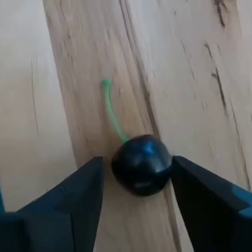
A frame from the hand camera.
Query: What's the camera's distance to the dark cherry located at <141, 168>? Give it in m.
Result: 0.093
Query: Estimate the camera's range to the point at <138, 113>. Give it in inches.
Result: 4.1
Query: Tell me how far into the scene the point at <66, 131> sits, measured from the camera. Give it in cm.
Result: 10.7
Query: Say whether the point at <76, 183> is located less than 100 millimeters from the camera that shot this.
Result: Yes.
